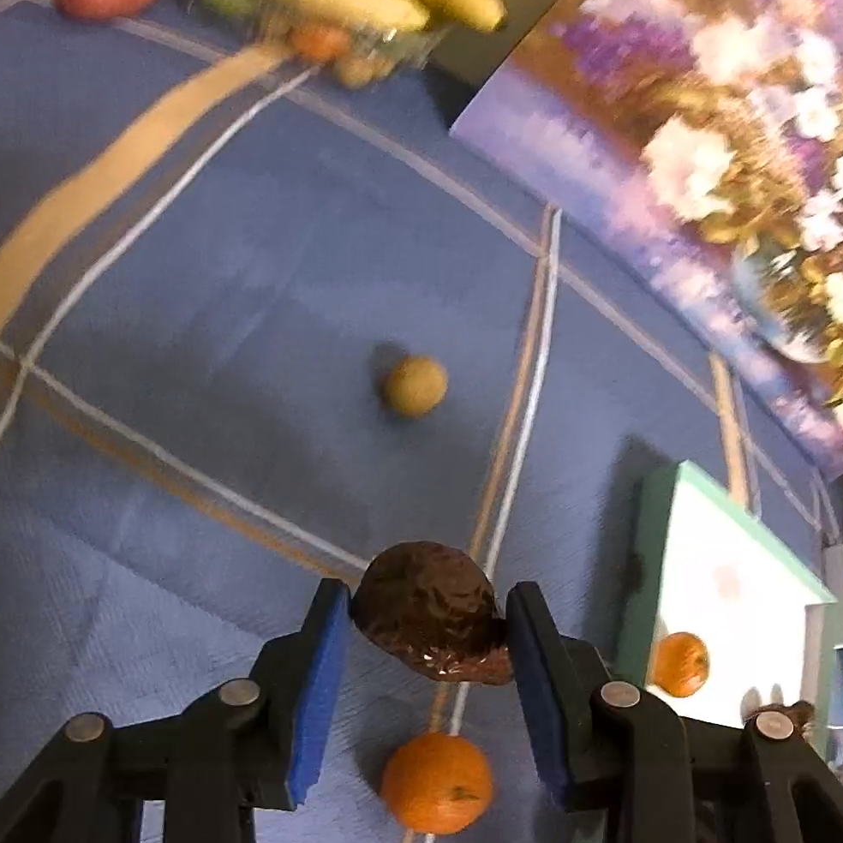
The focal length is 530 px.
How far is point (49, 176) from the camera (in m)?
0.164
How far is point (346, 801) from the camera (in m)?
0.158
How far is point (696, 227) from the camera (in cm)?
33.4
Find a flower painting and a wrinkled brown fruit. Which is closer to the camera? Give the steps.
Flower painting: at (744, 101), depth ≈ 24.9 cm
Wrinkled brown fruit: at (425, 603), depth ≈ 10.7 cm
Depths: 10.7 < 24.9
Closer: wrinkled brown fruit
